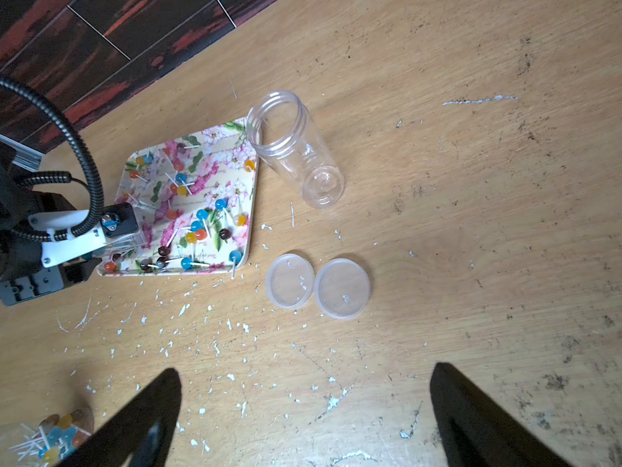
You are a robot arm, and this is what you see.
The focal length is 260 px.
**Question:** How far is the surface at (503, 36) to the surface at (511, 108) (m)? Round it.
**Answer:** Around 0.08 m, point to point.

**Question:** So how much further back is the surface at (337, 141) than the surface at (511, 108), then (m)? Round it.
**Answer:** Close to 0.07 m.

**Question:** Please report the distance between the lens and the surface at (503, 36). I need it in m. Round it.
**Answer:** 0.28 m from the camera.

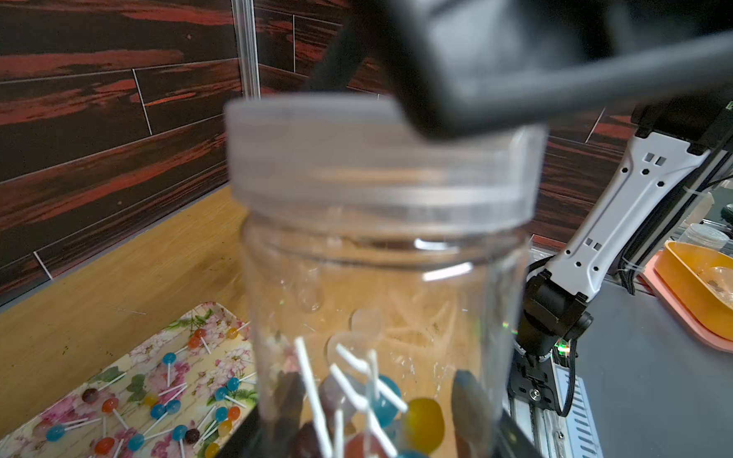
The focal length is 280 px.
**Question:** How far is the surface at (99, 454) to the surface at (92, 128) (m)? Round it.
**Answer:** Around 0.44 m, point to point.

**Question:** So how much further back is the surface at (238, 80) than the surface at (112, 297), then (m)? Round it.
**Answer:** Close to 0.26 m.

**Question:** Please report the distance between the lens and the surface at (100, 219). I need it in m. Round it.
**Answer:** 0.50 m from the camera.

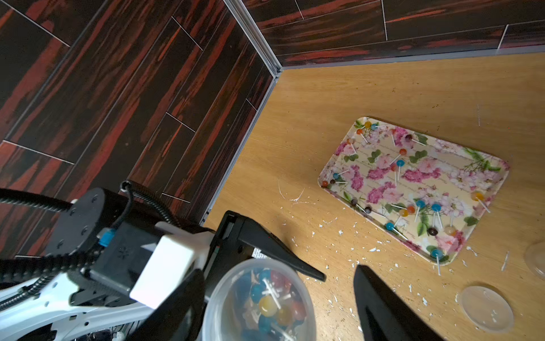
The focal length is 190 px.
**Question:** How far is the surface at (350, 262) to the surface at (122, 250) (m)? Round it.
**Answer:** Around 0.42 m, point to point.

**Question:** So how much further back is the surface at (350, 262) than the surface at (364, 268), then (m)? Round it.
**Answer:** Close to 0.32 m.

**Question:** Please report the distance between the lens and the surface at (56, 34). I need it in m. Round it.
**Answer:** 0.41 m from the camera.

